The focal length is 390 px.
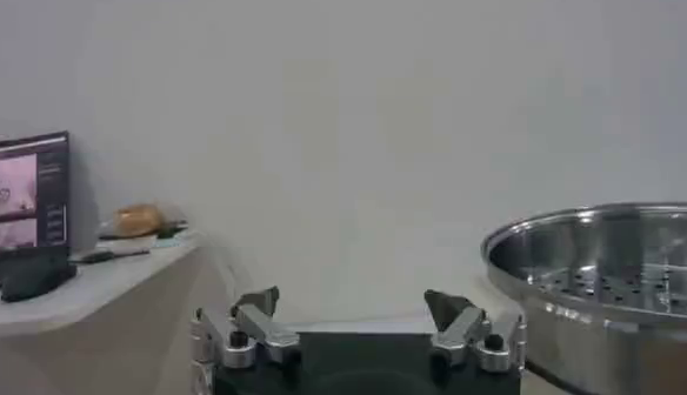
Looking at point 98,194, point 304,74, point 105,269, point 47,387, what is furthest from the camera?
point 47,387

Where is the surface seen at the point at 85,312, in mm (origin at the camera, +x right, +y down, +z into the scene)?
(-317, 141, 465)

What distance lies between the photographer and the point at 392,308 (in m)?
0.747

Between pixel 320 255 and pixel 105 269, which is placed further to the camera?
pixel 320 255

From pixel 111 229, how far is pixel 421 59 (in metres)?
0.656

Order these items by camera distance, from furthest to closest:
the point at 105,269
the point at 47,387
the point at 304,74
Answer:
the point at 47,387, the point at 304,74, the point at 105,269

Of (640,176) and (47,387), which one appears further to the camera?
(47,387)

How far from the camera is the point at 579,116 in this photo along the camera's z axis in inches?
25.44

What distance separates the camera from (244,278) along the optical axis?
0.784 metres

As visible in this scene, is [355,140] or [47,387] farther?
[47,387]

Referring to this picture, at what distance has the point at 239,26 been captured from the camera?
2.371ft

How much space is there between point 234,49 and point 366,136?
0.300 metres

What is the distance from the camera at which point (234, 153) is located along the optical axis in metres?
0.755

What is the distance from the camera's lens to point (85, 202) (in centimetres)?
81.2

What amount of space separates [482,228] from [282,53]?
1.598 ft

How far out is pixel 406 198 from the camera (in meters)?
0.719

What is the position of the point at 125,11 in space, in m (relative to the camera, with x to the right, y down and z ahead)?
(-0.428, -0.366, 0.751)

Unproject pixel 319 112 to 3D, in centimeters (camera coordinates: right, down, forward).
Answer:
(-4.5, -15.8, 72.1)

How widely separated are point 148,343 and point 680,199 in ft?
3.432

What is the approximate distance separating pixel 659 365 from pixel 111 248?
0.773 m

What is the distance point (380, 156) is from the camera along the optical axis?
2.347 feet

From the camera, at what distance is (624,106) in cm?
62.9

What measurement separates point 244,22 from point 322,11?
15.1cm
